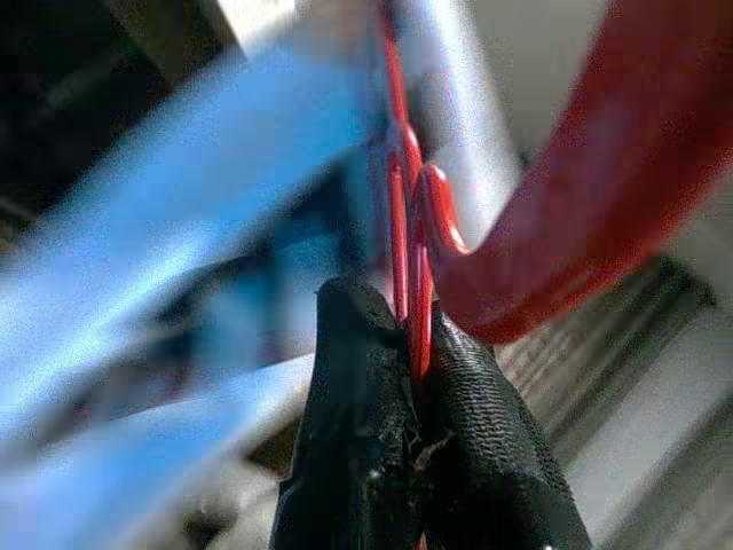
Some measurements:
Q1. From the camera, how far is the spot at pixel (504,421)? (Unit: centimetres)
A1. Looks like 6.1 cm.

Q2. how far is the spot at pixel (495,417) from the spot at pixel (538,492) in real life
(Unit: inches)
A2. I'd say 0.4 in.

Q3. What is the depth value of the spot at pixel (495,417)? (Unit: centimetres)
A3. 6.1 cm, roughly.

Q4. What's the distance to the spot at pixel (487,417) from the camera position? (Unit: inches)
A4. Roughly 2.4 in from the viewpoint.

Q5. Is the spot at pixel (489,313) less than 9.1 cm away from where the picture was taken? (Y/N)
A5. Y

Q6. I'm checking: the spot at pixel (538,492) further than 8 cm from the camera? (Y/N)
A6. N

